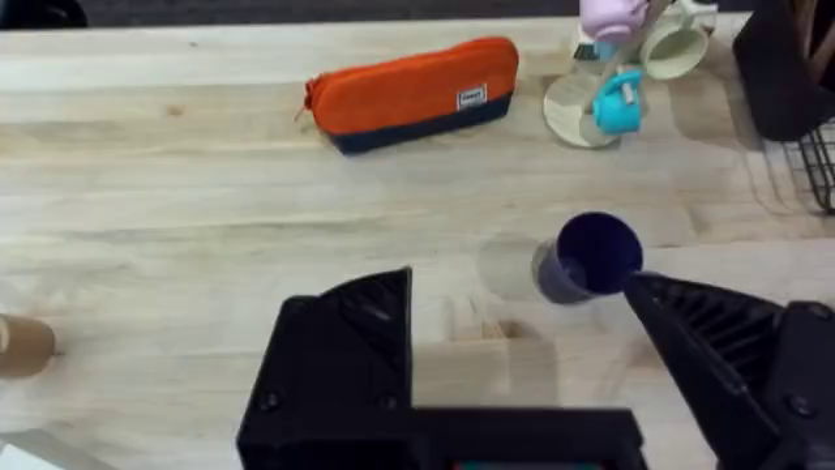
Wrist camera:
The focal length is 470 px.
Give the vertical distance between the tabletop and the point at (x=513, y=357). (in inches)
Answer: 0.0
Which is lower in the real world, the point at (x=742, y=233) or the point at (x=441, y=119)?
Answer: point at (x=742, y=233)
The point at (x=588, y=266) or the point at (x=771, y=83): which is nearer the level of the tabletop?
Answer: point at (x=588, y=266)
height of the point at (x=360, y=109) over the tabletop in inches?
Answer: 2.5
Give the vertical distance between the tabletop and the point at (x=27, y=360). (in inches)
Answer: 0.9
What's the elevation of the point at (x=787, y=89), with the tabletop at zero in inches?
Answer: 3.7
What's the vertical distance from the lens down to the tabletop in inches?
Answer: 19.6
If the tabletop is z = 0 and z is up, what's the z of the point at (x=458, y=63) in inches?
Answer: 3.6
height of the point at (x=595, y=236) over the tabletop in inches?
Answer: 2.8
